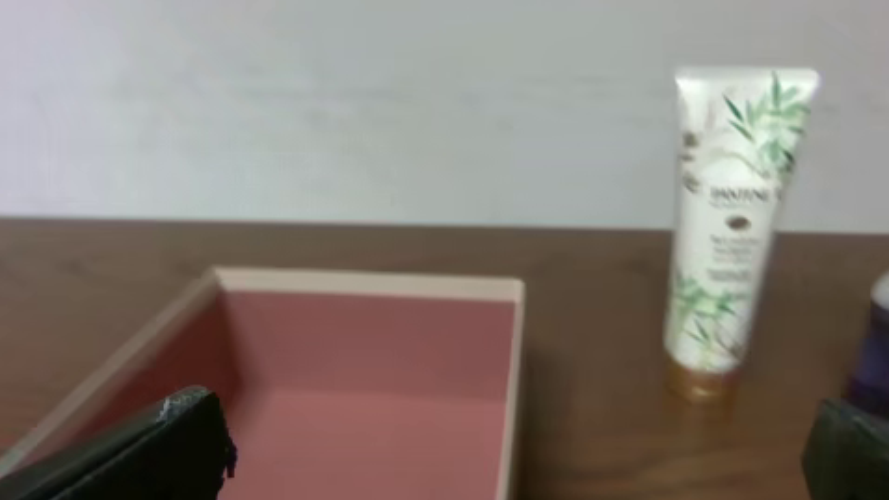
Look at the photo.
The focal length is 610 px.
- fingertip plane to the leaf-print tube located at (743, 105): 25 cm.
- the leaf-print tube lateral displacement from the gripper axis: 13 cm to the right.
